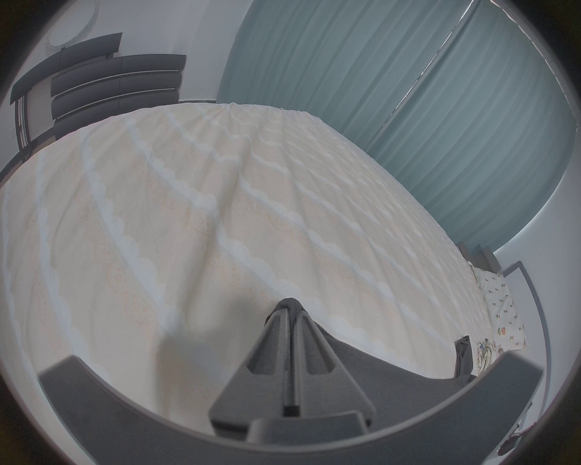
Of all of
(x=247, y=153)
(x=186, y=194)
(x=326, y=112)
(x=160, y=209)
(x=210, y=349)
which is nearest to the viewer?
(x=210, y=349)

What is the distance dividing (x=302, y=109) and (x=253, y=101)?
0.57 m

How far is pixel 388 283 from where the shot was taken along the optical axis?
192 millimetres

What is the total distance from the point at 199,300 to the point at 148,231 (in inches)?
2.88

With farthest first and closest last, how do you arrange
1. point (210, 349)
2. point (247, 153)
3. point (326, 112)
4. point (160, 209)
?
point (326, 112), point (247, 153), point (160, 209), point (210, 349)

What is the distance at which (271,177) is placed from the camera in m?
0.22

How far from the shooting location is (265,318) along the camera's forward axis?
0.11 metres

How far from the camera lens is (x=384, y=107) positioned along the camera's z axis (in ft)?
2.79

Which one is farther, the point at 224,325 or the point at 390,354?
the point at 390,354

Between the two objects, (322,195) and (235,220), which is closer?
(235,220)

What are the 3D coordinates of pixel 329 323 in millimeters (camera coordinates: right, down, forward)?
(35, 79, 124)

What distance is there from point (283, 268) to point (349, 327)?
8.5 cm

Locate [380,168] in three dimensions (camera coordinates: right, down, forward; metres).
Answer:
(0.486, -0.348, 0.741)

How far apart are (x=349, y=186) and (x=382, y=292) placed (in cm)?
24.1

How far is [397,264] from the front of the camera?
23.4 centimetres

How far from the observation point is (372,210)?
31.2 centimetres

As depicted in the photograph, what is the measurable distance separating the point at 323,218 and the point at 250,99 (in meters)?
1.77

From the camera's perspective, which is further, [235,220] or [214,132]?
[214,132]

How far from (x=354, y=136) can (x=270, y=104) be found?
849 millimetres

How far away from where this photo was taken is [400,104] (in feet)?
2.54

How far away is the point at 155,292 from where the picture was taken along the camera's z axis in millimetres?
82

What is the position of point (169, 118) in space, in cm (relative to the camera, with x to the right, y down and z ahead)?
(-21.0, -19.9, 19.3)

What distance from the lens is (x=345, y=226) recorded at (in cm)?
22.4
